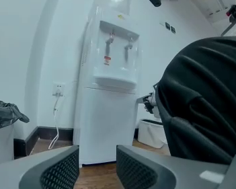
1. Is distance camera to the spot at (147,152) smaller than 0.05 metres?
no
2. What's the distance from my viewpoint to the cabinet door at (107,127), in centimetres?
47.2 centimetres
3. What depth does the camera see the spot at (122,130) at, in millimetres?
519 millimetres
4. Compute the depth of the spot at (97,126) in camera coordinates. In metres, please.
0.445 metres
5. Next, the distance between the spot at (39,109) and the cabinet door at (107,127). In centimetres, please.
49.9 centimetres
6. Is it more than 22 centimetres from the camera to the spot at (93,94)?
yes
